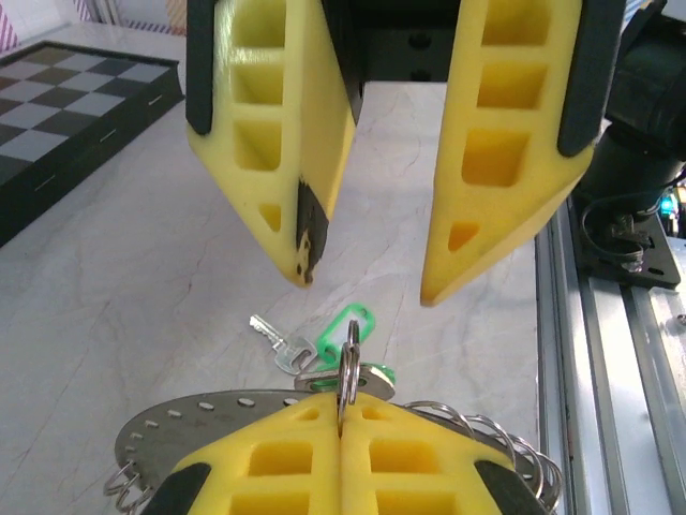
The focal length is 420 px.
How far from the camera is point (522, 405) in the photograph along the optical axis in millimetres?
242

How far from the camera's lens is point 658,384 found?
0.833 feet

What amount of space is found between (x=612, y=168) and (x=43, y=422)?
1.388 ft

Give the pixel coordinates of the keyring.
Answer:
(203, 413)

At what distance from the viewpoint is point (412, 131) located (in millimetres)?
464

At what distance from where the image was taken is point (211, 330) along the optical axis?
26.9cm

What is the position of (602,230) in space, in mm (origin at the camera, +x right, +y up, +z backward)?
(215, 23, -337)

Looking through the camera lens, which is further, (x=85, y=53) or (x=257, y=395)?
(x=85, y=53)

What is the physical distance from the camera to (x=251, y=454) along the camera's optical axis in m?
0.070

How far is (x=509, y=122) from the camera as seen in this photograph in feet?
0.235

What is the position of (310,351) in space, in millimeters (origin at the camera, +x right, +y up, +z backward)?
(-16, -57, -261)

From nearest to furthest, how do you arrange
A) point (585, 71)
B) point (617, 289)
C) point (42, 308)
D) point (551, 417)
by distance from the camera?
point (585, 71) < point (551, 417) < point (42, 308) < point (617, 289)

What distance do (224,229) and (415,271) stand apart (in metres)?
0.154

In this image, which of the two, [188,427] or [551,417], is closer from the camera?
[188,427]

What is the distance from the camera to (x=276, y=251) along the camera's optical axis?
8.4cm

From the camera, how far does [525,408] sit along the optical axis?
240 mm

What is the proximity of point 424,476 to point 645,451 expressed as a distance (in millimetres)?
237

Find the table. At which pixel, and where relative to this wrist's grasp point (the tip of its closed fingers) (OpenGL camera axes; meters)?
(161, 269), offset (-0.128, 0.027, -0.212)

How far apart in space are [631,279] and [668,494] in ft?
0.495
